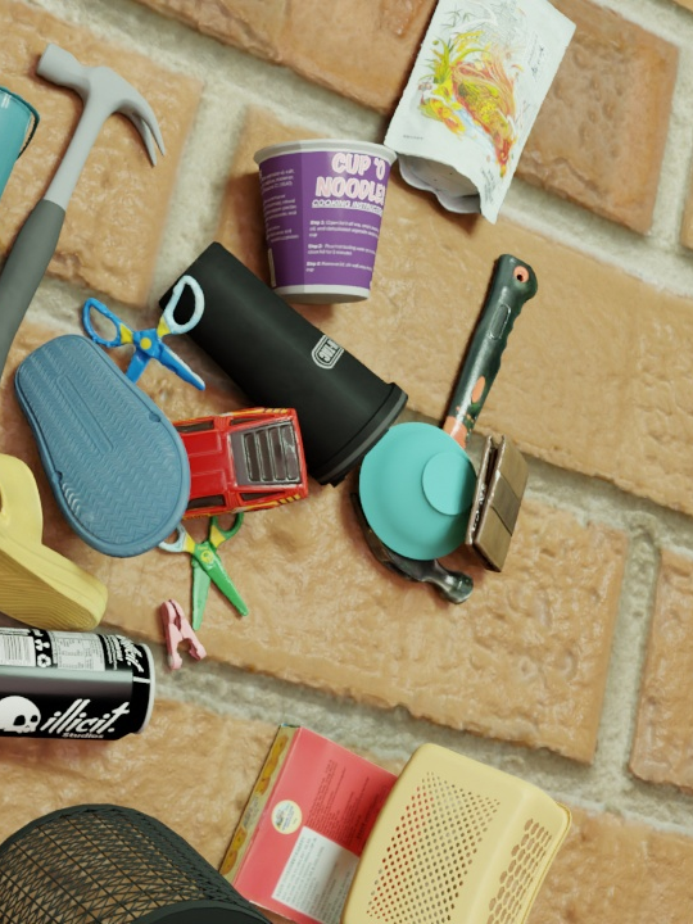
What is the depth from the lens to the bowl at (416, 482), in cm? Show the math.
Edges: (416, 422), (416, 560)
True size across the view ~ 11.9 cm
Size in the image = 560 - 422 = 138 px
Focal length ~ 1180 px
Distance from the camera = focal length * true size / size in the image = 1180 * 11.9 / 138 = 101.8 cm
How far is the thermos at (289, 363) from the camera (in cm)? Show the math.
Edges: (176, 282), (370, 449)
True size across the view ~ 21.4 cm
Size in the image = sqrt((370 - 176)**2 + (449 - 282)**2) = 256 px
Distance from the camera = focal length * true size / size in the image = 1180 * 21.4 / 256 = 98.6 cm
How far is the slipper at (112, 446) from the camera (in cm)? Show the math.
Edges: (52, 339), (156, 546)
True size across the view ~ 17.9 cm
Size in the image = sqrt((156 - 52)**2 + (546 - 339)**2) = 232 px
Distance from the camera = focal length * true size / size in the image = 1180 * 17.9 / 232 = 91.0 cm
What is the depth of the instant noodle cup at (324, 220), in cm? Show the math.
Edges: (324, 139), (324, 303)
True size across the view ~ 14.2 cm
Size in the image = 303 - 139 = 164 px
Distance from the camera = focal length * true size / size in the image = 1180 * 14.2 / 164 = 102.2 cm
